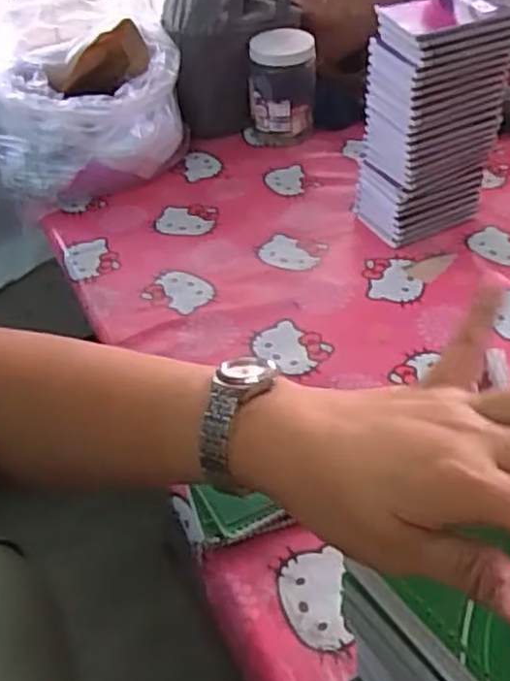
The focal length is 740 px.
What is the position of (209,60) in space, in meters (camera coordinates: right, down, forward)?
(-0.065, -0.411, 1.036)

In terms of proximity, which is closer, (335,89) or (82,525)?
(335,89)

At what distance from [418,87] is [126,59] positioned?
0.499m

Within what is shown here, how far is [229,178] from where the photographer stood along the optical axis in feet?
3.473

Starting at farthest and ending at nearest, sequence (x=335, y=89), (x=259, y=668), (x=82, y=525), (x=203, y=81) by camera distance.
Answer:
1. (x=82, y=525)
2. (x=335, y=89)
3. (x=203, y=81)
4. (x=259, y=668)

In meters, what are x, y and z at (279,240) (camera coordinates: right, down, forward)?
(0.031, -0.132, 0.952)

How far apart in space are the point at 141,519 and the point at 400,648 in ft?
3.790

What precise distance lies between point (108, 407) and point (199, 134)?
0.840 m

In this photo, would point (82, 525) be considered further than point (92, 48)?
Yes

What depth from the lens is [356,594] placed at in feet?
1.337

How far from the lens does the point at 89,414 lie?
0.383 m

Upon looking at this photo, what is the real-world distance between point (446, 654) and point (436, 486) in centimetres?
10.8

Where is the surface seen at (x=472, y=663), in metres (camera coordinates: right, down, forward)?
(0.092, 0.136, 0.354)

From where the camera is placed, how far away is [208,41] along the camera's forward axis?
1020 millimetres

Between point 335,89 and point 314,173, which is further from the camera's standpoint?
point 335,89

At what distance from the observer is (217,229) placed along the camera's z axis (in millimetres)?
980

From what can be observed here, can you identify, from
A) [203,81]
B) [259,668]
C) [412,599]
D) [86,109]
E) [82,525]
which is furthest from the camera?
[82,525]

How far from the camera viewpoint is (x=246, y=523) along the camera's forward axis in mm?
652

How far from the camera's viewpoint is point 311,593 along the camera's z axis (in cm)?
64.0

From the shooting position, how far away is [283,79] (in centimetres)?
111.3

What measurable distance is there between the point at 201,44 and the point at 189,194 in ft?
0.723

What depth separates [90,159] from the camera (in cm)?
98.2

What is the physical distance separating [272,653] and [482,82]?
61.7 centimetres
